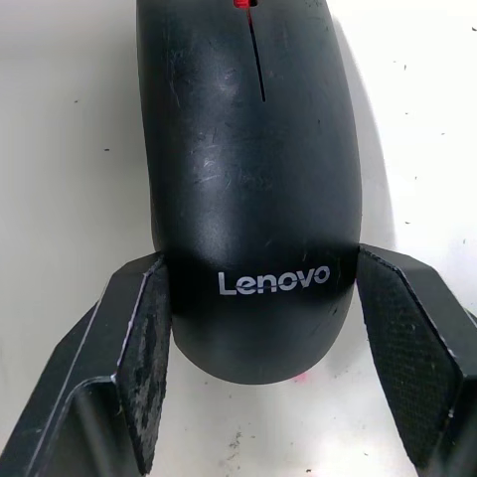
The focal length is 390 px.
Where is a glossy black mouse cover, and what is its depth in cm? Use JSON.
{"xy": [249, 124], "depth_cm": 8.8}
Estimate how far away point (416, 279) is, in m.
0.072
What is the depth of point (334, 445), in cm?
12.3
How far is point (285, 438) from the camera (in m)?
0.121
